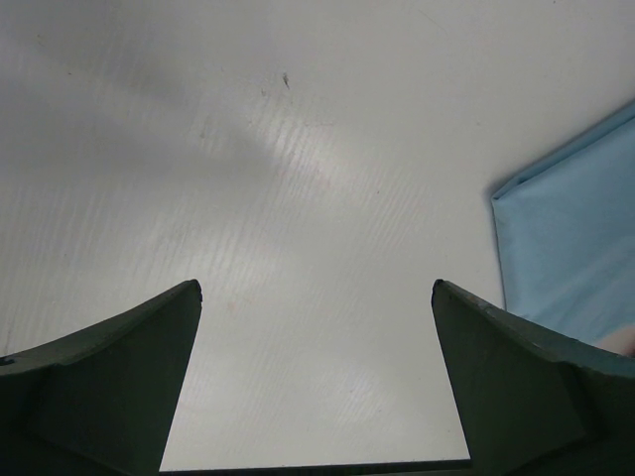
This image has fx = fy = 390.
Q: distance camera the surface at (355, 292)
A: approximately 26.7cm
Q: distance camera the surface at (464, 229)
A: approximately 28.2cm
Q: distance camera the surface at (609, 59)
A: approximately 26.8cm
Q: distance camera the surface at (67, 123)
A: approximately 16.7cm
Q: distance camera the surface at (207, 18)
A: approximately 17.1cm
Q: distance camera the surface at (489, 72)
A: approximately 23.7cm
